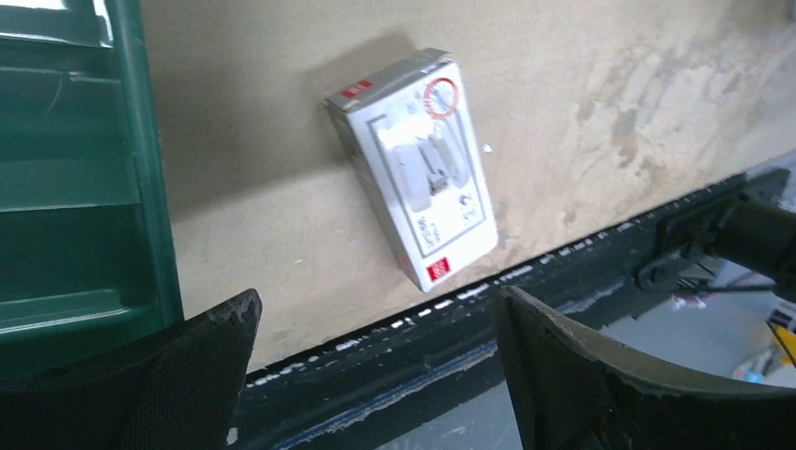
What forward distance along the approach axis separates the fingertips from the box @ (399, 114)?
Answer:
That'd be 6.7 cm.
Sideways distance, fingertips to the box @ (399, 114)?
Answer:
0.6 cm to the right, roughly.
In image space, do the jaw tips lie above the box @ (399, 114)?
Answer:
No.
